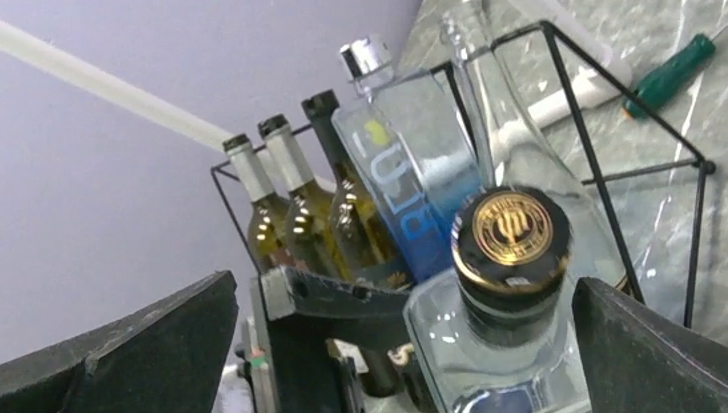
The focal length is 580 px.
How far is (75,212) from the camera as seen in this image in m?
0.72

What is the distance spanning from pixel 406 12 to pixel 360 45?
589mm

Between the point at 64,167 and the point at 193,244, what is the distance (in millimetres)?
177

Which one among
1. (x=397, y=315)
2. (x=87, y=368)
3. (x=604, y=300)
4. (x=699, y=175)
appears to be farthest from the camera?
(x=699, y=175)

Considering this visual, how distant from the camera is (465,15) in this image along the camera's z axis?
0.34 m

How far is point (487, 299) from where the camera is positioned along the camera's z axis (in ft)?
0.44

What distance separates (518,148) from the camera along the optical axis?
0.34 metres

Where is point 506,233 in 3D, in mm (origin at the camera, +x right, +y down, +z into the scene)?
(33, 6, 130)

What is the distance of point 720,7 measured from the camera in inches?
18.29

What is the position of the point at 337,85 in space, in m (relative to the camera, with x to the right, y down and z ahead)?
(-0.037, -0.180, 0.877)

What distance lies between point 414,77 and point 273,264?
290 mm

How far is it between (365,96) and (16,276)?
1.700ft

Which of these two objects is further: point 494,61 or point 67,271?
point 67,271

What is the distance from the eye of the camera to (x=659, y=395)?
0.09 meters

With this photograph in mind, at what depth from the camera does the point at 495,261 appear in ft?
0.42

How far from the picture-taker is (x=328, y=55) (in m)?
0.87

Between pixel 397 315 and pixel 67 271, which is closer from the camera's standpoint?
pixel 397 315

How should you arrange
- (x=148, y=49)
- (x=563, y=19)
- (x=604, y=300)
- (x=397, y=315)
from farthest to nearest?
(x=148, y=49), (x=563, y=19), (x=397, y=315), (x=604, y=300)

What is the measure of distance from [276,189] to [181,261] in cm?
20.8

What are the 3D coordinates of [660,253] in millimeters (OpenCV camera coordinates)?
(232, 37, 428)

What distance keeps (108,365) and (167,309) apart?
2.4 cm

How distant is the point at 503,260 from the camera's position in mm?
128

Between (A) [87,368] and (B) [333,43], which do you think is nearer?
(A) [87,368]
